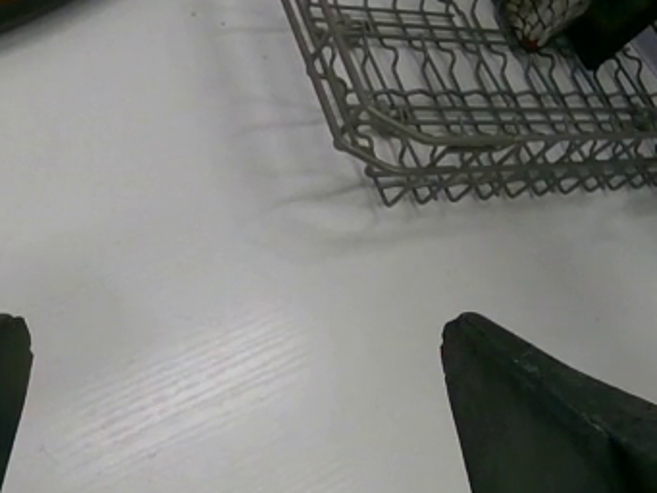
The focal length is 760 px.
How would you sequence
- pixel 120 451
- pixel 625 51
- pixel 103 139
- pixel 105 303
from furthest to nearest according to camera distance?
pixel 625 51, pixel 103 139, pixel 105 303, pixel 120 451

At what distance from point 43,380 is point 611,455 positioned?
338 millimetres

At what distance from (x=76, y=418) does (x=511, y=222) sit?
348 millimetres

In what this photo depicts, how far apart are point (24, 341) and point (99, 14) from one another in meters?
0.40

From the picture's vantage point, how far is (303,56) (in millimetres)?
554

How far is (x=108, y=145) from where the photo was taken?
0.45 m

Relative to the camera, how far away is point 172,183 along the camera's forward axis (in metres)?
0.46

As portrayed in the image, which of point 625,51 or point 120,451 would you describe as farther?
point 625,51

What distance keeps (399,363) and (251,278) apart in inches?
4.18

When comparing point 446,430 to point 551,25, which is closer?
point 446,430

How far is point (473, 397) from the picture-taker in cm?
13.6

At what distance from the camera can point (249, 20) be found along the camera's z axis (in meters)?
0.55

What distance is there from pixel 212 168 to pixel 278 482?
19.6 centimetres

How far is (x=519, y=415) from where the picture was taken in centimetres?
11.2

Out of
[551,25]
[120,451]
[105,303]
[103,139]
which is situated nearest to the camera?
[120,451]

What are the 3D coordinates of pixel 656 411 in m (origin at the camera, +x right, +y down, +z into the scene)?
(0.040, 0.020, 0.095)

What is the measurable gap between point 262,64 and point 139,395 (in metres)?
0.26

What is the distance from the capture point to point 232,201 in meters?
0.47

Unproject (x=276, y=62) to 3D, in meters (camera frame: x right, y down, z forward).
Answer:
(-0.038, -0.133, 0.543)

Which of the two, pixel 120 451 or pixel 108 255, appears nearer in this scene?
pixel 120 451

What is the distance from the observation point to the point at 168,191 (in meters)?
0.45

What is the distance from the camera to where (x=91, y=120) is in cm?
45.2

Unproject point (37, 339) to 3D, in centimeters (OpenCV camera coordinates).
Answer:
(-15.0, 4.8, 37.8)
